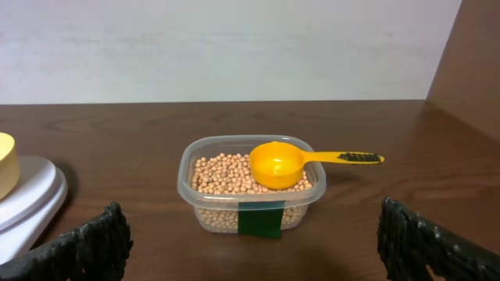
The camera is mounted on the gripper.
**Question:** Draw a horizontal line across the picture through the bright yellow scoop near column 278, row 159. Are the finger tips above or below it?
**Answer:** In the picture, the finger tips are below the bright yellow scoop near column 278, row 159.

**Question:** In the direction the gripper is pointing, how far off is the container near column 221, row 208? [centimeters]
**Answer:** 11.9 cm from the fingertips.

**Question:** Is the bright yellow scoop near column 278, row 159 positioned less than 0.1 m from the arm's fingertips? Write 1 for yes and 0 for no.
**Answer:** 0

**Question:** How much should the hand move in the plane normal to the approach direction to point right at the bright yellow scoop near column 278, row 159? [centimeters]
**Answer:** The gripper should go 3.7 cm right and 8.2 cm down.

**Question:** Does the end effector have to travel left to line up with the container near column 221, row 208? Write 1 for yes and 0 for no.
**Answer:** 1

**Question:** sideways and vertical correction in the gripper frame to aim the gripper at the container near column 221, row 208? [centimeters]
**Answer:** The alignment correction needed for the container near column 221, row 208 in the gripper frame is 2.5 cm left and 8.8 cm down.

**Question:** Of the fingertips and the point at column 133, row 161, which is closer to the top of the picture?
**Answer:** The point at column 133, row 161 is nearer the top of the picture than the fingertips.

